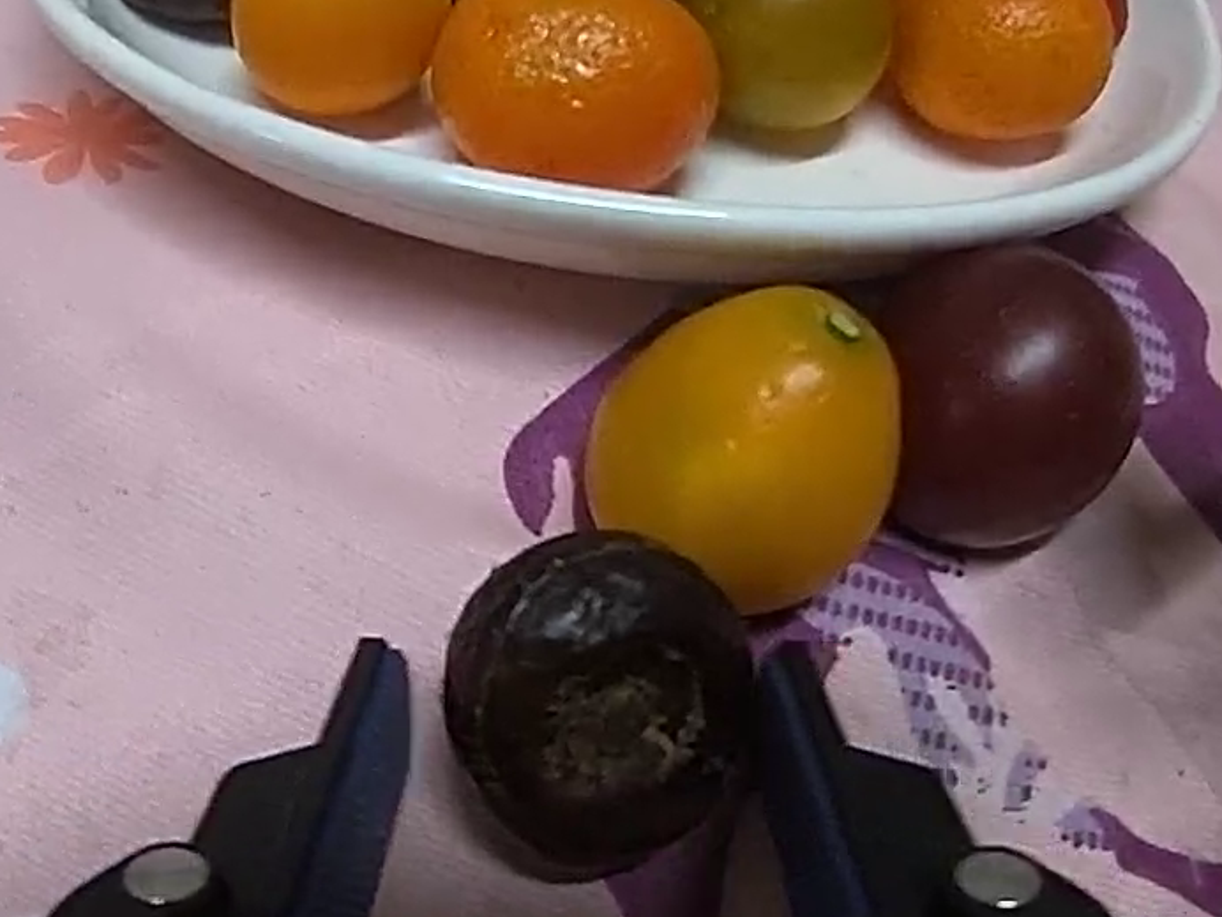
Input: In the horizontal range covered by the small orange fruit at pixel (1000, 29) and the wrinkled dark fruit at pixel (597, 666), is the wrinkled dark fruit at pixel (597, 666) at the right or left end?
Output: Left
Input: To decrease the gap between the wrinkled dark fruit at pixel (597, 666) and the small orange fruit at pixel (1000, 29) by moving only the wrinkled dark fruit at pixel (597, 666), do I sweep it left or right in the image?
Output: Right
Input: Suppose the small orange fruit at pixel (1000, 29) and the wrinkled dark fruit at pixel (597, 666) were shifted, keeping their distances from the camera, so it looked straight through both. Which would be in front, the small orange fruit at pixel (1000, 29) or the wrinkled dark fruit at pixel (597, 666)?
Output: The wrinkled dark fruit
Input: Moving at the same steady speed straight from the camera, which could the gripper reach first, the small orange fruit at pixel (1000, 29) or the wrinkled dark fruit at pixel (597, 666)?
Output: The wrinkled dark fruit
